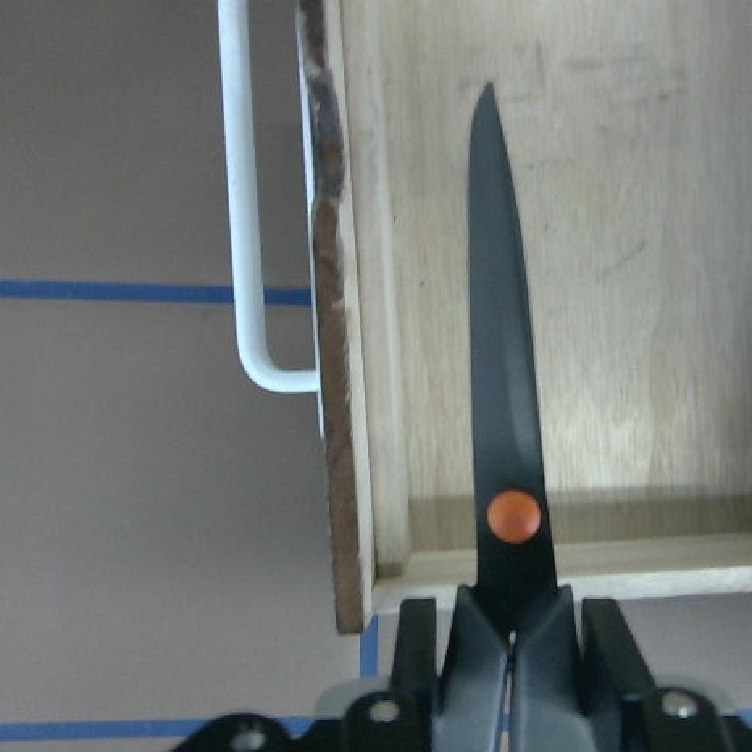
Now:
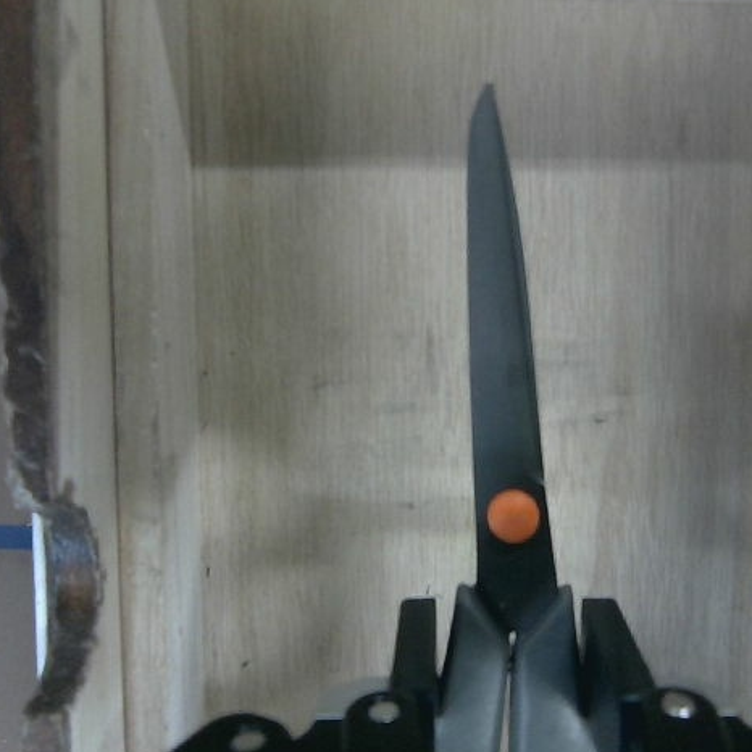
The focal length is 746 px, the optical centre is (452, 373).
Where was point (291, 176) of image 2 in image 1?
out of view
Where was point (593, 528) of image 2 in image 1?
[664, 176]
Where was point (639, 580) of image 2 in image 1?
[702, 212]
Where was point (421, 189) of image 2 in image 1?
out of view
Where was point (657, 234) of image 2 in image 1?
out of view
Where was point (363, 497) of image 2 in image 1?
hidden
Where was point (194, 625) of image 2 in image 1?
[390, 242]
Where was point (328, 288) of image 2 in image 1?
[466, 18]
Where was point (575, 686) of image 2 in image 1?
on the gripper
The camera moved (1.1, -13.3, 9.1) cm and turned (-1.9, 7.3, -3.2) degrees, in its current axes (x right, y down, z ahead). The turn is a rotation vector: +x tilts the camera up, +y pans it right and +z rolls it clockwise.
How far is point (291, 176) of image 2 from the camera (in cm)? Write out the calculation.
In image 1: out of view, so can't triangulate
Depth ≈ 20.9 cm
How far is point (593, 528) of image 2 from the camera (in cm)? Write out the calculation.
In image 1: (664, 176)
Lens distortion: small
Corrected for the turn = (664, 176) rotated by (1.9, -7.3, 3.2) degrees = (577, 165)
Disparity in y = 165 - 528 = -363 px
Pixels from centre = 165 - 373 = -208 px
Depth = (focal length × move down - pixels from centre × move ahead) / disparity = (746 × (-13.3) - (-208) × 9.1) / (-363) = (-9921.8 - (-1892.8)) / (-363) = -8029 / (-363) = 22.1 cm
